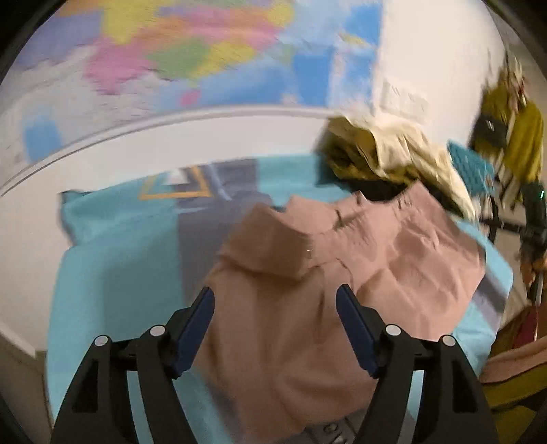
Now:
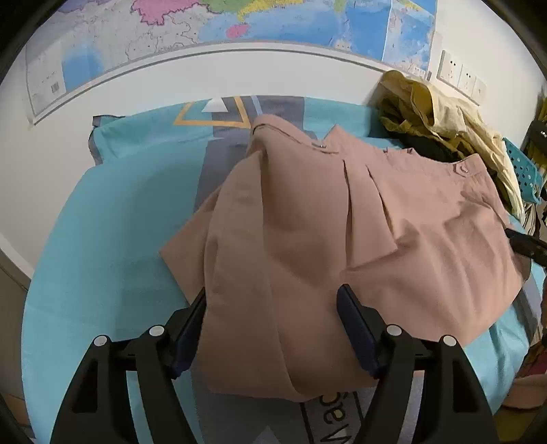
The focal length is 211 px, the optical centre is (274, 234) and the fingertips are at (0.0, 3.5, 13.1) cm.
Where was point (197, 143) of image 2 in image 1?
[166, 217]
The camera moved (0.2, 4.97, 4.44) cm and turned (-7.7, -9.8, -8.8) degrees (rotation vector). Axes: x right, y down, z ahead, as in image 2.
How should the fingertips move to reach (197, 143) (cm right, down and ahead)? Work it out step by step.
Same point in image 1: (166, 217)
Lens distortion: too large to triangulate
Depth by eye ≈ 28.3 cm
Right of the camera ≈ -11.7 cm
Down from the camera ≈ -13.8 cm
Offset = (right, down, depth) - fingertips = (-11.7, -13.8, 28.3) - (0.0, 3.5, 13.1) = (-11.7, -17.3, 15.2) cm
If I closed now, would that point be between the fingertips? no
